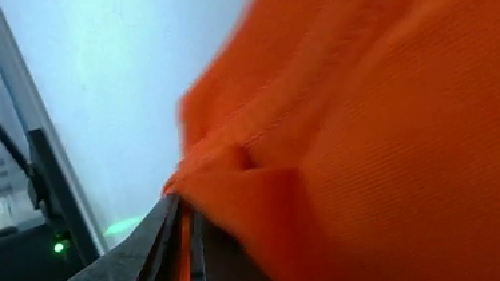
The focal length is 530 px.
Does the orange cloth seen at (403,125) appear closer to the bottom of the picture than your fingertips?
No
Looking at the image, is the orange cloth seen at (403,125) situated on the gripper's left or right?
Right
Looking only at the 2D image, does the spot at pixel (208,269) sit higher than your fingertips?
No
